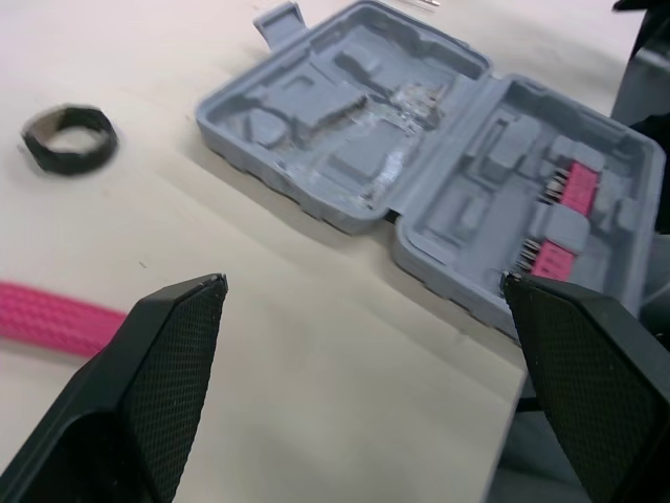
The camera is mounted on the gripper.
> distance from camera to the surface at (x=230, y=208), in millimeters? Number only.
219
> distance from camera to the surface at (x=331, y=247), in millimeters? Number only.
213
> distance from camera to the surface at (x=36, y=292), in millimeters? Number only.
165
